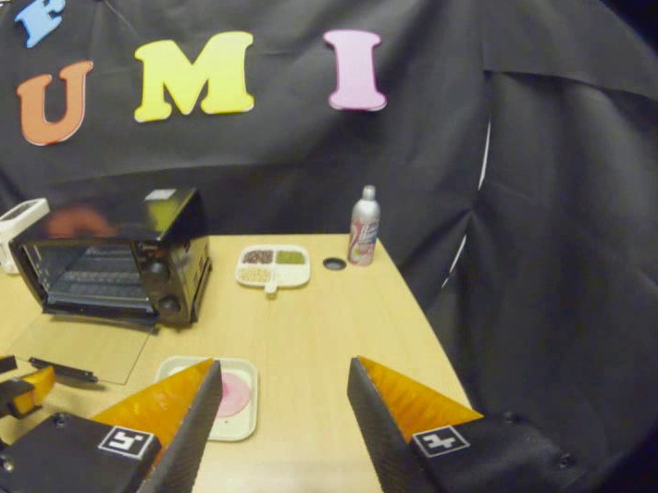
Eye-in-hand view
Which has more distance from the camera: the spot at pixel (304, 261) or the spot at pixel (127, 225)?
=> The spot at pixel (304, 261)
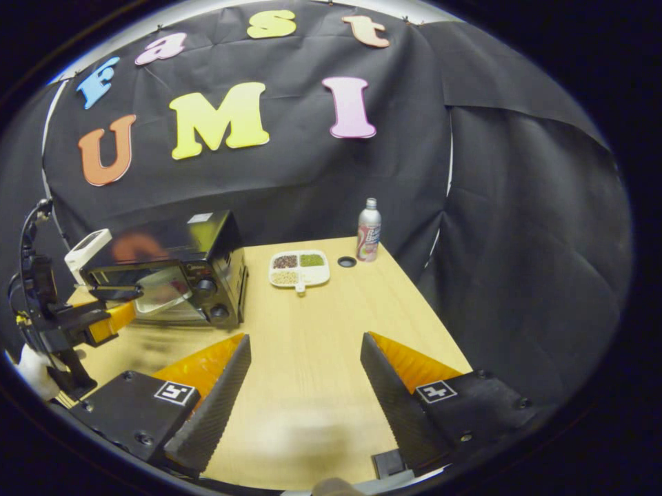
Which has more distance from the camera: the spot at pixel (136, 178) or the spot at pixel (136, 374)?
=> The spot at pixel (136, 178)
